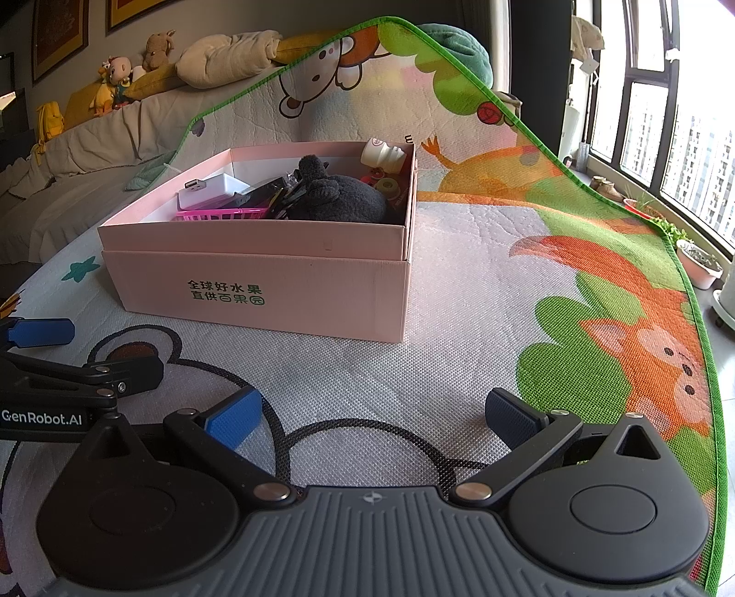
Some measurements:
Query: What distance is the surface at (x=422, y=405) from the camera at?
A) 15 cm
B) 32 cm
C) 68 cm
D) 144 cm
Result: A)
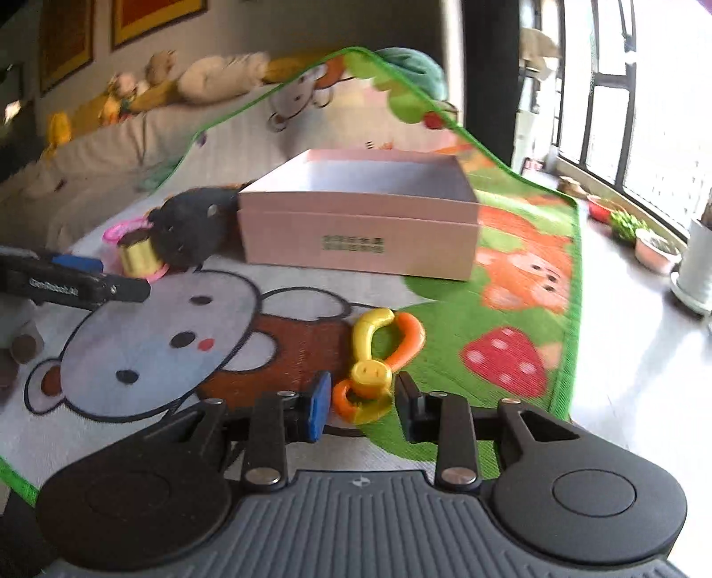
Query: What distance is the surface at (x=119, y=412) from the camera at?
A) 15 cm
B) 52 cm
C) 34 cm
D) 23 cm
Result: A)
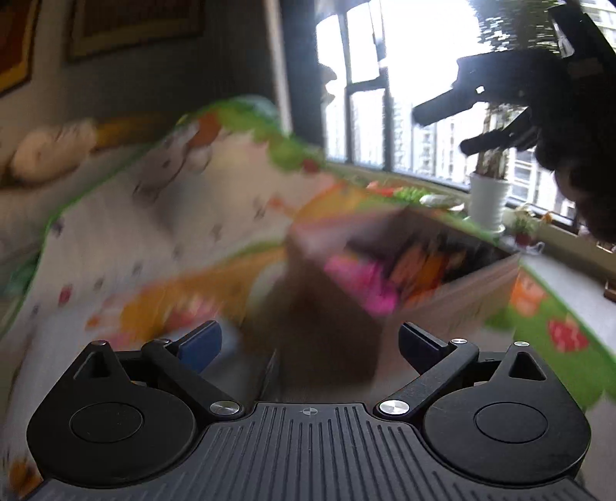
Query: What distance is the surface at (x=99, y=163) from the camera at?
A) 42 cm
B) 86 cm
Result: B)
